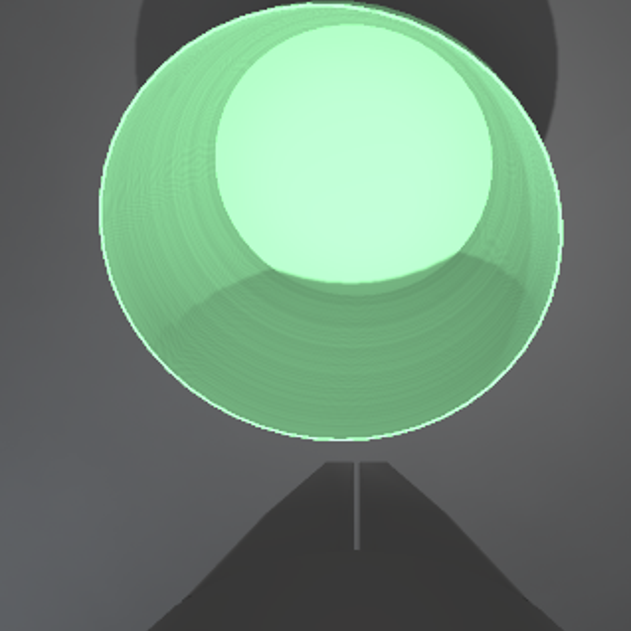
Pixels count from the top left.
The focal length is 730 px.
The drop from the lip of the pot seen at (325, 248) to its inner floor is 11.5 cm.
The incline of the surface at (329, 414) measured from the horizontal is 89 deg.
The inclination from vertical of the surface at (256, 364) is 4 deg.
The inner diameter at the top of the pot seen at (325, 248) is 17.8 cm.
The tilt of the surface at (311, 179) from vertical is 90 deg.
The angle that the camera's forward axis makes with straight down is 28 deg.
